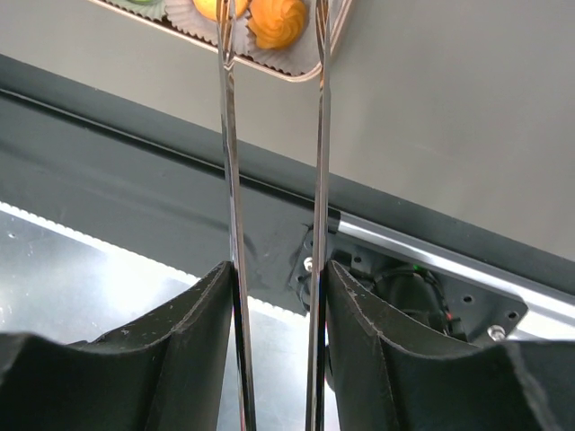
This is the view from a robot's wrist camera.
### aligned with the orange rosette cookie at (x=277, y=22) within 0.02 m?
No.

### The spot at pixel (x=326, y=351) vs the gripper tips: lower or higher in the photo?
Lower.

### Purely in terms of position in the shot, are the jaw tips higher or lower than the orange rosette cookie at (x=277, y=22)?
Lower.

